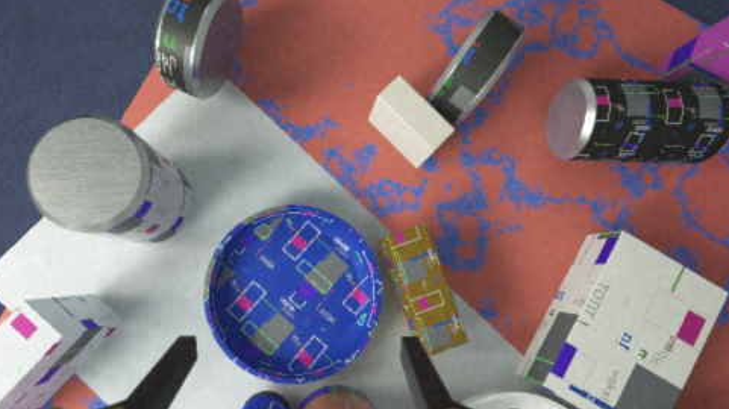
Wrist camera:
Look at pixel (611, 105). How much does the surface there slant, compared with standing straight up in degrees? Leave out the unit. 90
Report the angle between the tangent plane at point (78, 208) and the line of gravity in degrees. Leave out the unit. 90
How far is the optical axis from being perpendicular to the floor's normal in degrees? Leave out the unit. 78
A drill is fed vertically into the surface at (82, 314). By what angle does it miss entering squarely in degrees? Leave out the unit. 90
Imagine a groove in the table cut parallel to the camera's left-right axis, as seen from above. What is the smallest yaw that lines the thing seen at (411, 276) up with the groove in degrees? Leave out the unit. 70
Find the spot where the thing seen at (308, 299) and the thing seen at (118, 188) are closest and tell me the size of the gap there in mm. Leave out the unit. 37
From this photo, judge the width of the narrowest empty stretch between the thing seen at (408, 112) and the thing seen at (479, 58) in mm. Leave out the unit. 8
